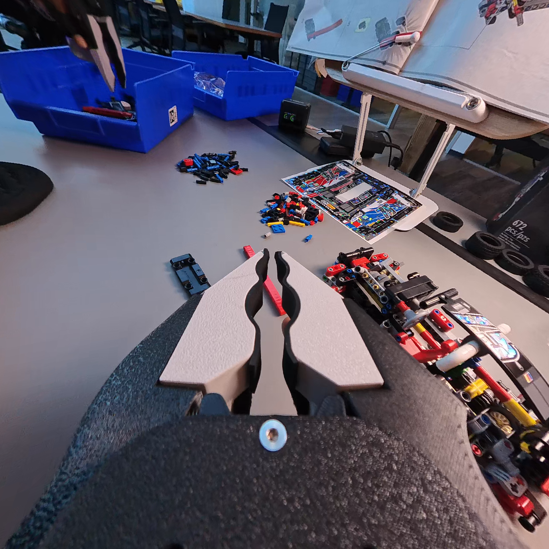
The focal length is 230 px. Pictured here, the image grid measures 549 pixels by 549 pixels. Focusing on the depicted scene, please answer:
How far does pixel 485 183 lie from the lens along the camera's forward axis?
2.481m

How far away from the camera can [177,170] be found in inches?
15.53

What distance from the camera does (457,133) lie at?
111.31 inches

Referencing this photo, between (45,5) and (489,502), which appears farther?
(45,5)

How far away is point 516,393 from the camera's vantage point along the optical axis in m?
0.209

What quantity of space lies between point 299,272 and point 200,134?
540 mm

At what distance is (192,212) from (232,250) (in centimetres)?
9.4

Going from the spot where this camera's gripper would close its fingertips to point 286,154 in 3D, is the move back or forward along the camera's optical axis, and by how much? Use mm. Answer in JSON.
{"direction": "forward", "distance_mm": 358}

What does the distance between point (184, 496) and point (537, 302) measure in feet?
1.441

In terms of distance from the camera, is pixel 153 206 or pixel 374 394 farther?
pixel 153 206

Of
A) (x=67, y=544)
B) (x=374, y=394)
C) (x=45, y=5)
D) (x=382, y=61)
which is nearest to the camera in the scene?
(x=67, y=544)

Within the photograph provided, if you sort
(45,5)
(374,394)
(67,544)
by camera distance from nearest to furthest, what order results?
(67,544) < (374,394) < (45,5)

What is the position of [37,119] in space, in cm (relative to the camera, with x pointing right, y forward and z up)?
(-38.6, 37.6, 25.3)

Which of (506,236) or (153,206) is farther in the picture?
(506,236)

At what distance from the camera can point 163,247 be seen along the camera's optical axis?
270mm

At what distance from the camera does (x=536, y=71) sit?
22.7cm

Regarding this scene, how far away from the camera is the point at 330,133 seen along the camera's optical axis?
542 millimetres

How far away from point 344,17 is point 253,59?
0.525 metres

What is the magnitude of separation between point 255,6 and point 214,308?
6978mm

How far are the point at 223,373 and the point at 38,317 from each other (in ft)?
0.738

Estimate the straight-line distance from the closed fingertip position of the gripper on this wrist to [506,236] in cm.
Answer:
43.0

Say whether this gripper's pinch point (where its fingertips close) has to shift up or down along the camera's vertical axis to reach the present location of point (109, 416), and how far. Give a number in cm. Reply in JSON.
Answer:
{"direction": "down", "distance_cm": 4.9}

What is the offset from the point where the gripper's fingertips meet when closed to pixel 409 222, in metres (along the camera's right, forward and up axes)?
(0.223, 0.227, 0.071)

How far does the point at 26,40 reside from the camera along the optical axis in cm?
244.3

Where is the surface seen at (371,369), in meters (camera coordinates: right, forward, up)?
(0.028, 0.067, -0.028)

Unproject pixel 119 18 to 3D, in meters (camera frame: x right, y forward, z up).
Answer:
(-2.511, 3.736, 4.153)

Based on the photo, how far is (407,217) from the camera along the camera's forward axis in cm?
38.3
